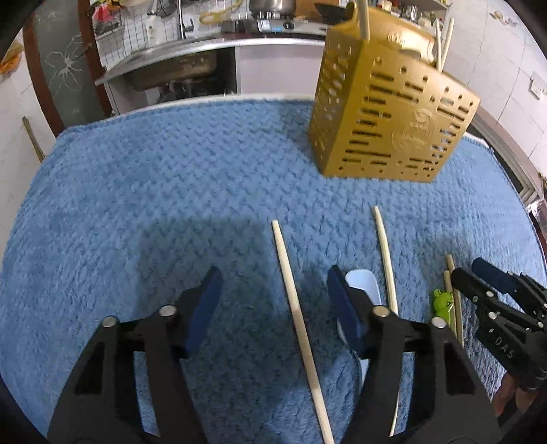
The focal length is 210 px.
- green-topped utensil visible?
- yes
- Point to the yellow perforated utensil holder, then give the depth in cm.
- column 389, row 115, 13.5 cm
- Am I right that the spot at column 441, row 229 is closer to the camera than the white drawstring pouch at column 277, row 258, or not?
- No white drawstring pouch in view, so I can't say.
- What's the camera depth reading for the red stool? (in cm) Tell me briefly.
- I can't spot any red stool.
